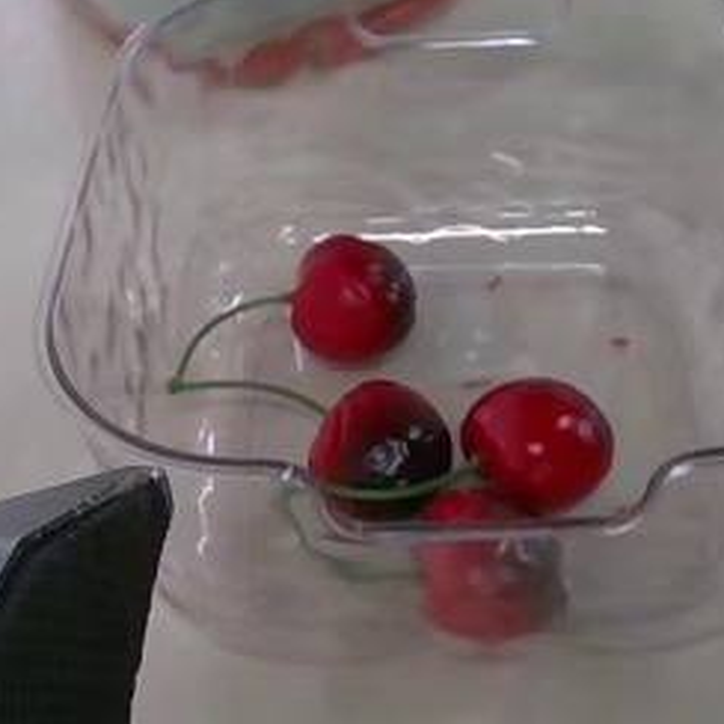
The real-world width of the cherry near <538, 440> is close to 3 centimetres.
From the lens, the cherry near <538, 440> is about 24 centimetres away.
